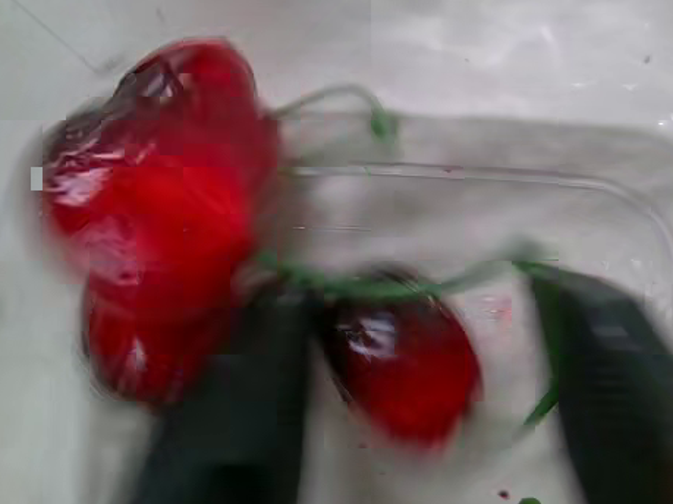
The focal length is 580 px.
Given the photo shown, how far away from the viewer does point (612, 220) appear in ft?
0.36

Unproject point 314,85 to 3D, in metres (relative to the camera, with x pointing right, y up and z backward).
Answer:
(-0.004, 0.035, -0.119)

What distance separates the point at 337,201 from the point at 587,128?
0.174 ft

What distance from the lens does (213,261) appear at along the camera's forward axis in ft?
0.26

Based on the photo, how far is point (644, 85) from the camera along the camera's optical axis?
11.2cm

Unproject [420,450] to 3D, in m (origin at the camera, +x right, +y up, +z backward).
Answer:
(0.015, -0.036, -0.105)

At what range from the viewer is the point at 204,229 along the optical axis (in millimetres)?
79

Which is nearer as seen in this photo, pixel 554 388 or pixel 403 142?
pixel 554 388

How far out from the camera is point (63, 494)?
0.11 meters

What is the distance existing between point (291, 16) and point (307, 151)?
0.098 feet

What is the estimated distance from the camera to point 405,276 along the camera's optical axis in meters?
0.11

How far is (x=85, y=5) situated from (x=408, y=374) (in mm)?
105

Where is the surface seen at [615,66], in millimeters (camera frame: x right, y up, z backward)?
(58, 38, -114)

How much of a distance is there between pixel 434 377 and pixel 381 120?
5.4 cm

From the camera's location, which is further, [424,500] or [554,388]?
[424,500]

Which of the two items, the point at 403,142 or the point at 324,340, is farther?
the point at 403,142

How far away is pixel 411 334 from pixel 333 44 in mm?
65

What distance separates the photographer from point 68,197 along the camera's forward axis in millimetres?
77

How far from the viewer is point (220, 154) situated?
8.3cm

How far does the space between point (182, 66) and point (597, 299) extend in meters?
0.07

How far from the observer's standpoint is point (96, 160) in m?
0.08
